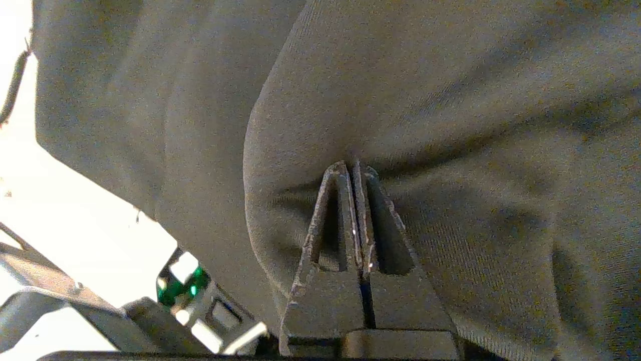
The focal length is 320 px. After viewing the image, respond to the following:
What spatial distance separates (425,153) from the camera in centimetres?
12.7

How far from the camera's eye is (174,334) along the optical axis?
1.240 ft

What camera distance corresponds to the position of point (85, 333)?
0.282m

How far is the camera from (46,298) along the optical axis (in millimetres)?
279

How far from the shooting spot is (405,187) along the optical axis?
0.431 feet

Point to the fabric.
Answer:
(451, 100)

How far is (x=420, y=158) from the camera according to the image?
128mm

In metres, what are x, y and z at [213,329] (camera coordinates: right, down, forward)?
(-0.212, 0.288, 0.627)

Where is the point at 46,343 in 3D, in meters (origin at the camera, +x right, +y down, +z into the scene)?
(-0.229, 0.135, 0.266)

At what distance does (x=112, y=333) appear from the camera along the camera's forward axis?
0.992 feet

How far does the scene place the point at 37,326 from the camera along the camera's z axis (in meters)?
0.267
